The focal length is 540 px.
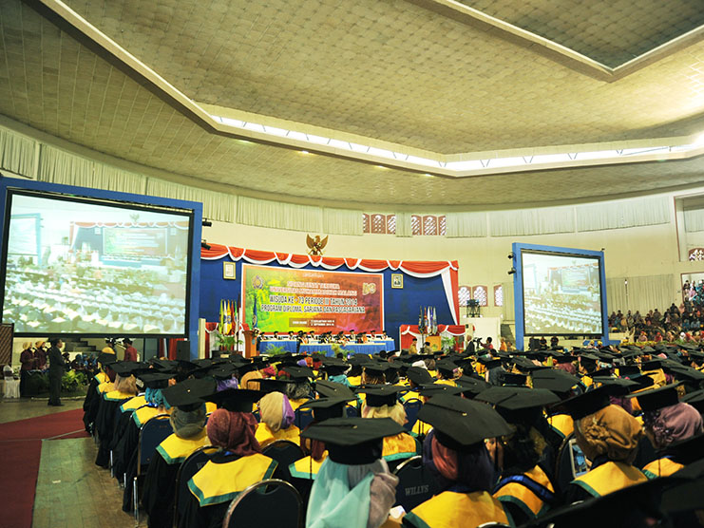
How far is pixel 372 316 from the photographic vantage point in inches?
791

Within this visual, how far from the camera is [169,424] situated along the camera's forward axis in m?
4.20

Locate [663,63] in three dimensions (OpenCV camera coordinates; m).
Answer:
(7.84, -5.05, 13.29)

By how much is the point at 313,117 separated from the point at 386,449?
14830 millimetres

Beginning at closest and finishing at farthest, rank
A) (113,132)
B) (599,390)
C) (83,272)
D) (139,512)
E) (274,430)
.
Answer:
(599,390) → (274,430) → (139,512) → (83,272) → (113,132)

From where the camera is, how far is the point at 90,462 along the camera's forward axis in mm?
6182

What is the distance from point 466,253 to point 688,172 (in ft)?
30.9

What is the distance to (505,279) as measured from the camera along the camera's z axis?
24642mm

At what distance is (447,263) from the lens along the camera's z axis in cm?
2134

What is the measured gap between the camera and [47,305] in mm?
10036

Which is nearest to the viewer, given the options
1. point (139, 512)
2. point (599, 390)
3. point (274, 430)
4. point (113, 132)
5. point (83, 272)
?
point (599, 390)

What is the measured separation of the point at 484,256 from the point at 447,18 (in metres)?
14.9

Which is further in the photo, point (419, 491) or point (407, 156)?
point (407, 156)

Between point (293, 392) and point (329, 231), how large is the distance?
1922cm

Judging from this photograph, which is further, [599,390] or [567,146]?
[567,146]

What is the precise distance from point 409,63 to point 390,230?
11.8 meters

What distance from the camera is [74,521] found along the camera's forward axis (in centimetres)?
416

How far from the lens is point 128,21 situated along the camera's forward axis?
11.4m

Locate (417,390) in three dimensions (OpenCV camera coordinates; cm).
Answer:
(56, 107, 452)

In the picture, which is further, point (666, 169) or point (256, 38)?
point (666, 169)

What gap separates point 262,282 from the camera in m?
18.1

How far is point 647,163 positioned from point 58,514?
2021 cm

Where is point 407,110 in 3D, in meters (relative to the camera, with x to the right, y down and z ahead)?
(1.68, -4.65, 16.20)
